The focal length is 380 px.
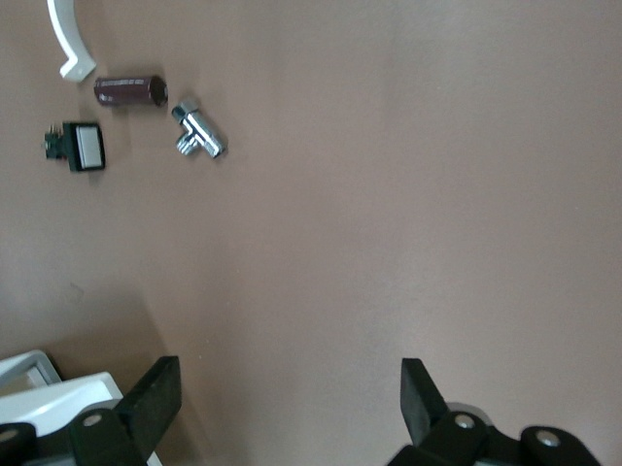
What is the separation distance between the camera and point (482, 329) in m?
0.376

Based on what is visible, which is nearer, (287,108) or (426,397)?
(426,397)

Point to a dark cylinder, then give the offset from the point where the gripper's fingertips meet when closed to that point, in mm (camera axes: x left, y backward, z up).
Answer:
[129,88], offset (163, -187, 202)

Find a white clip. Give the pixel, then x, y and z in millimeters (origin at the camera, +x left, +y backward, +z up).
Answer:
[66,40], at (235, -354, 187)

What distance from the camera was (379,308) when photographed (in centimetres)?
39.0

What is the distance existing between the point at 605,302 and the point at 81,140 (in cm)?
53.0

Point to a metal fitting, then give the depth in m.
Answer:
[197, 133], 0.360 m

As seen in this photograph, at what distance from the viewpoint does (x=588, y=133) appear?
0.314 metres

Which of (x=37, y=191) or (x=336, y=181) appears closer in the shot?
(x=336, y=181)

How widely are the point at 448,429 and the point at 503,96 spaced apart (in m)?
0.303

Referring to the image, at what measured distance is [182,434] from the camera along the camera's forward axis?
490 mm

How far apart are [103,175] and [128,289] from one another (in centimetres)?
13.5

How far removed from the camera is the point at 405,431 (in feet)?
1.394

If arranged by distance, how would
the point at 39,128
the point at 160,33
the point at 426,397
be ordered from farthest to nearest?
the point at 39,128, the point at 160,33, the point at 426,397

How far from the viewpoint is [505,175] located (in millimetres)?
334

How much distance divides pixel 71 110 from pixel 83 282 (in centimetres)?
20.0

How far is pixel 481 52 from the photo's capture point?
31.3cm

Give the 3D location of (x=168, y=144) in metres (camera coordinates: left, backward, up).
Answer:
(0.150, -0.386, 0.096)

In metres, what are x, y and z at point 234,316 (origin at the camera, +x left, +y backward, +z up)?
(0.090, -0.426, -0.090)

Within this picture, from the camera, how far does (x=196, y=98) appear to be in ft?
1.207
